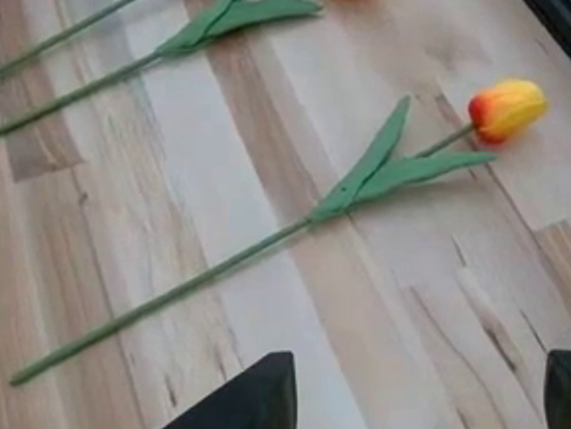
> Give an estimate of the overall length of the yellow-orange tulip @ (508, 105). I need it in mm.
44 mm.
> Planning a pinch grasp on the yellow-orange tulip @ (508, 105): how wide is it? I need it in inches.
1.2 in.
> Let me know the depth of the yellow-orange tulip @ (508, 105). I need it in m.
0.370 m.
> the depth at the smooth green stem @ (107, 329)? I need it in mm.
323 mm.
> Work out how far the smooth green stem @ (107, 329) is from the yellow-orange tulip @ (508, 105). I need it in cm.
25.3 cm.
